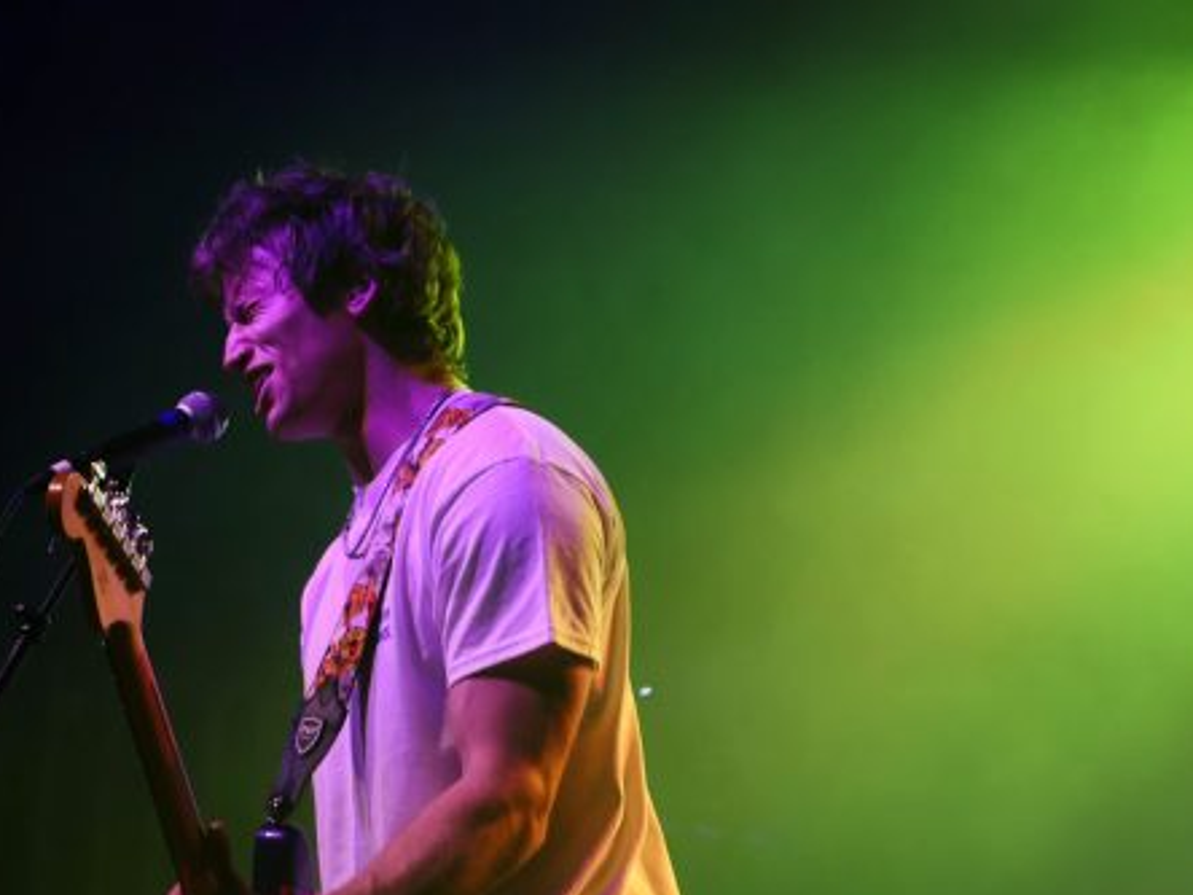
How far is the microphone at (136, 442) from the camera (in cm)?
237.5
